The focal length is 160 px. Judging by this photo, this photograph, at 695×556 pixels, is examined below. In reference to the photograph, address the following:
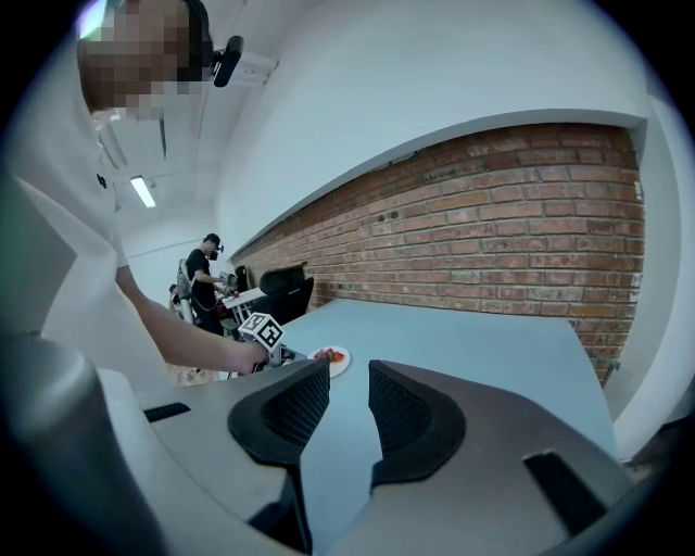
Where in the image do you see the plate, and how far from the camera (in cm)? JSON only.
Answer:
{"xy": [341, 366], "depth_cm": 45.8}

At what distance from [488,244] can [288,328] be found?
0.942 metres

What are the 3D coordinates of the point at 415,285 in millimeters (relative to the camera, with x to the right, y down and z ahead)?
(296, 35, 717)

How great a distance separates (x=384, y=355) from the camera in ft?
1.572

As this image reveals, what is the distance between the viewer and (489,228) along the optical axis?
1.523ft

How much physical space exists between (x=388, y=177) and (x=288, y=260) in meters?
1.123

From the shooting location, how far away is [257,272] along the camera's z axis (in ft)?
7.156

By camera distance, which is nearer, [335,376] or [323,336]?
[335,376]

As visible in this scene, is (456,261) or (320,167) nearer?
(456,261)

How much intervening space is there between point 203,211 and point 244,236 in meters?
2.641

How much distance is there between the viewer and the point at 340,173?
659 millimetres

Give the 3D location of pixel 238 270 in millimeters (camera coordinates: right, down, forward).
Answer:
(-1908, -110, 2510)

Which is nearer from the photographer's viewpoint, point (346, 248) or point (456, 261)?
point (456, 261)

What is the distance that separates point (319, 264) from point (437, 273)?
0.772 m

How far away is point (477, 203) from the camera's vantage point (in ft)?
1.533

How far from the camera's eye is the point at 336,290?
1098mm

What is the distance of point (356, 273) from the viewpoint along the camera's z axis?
93.7 centimetres

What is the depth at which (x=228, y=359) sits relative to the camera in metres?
0.275
